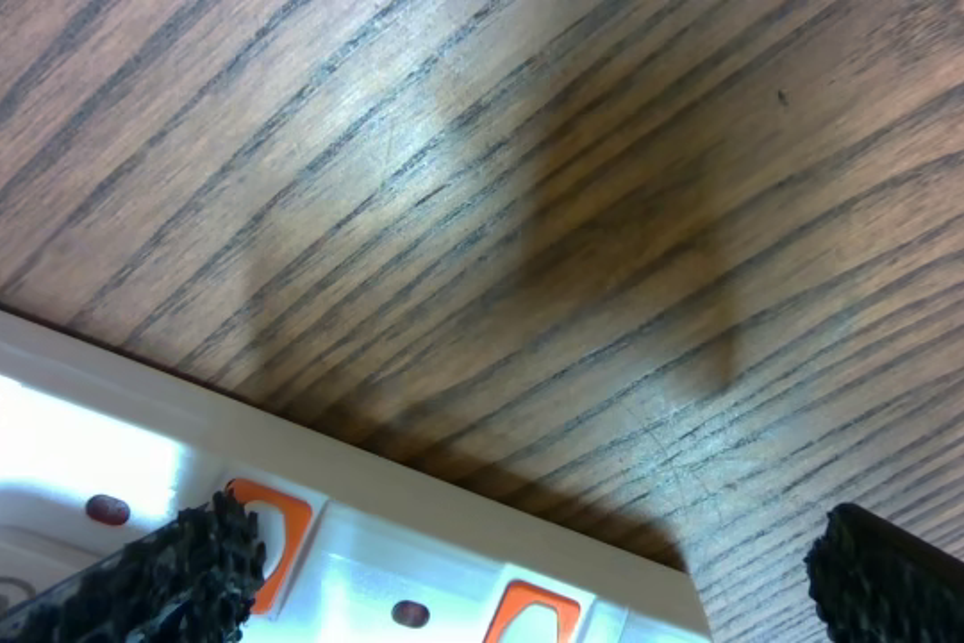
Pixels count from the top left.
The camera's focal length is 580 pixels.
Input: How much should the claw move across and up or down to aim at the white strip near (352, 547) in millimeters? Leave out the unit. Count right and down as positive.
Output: -34, 8
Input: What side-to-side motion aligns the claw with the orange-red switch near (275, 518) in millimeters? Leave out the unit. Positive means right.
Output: -46
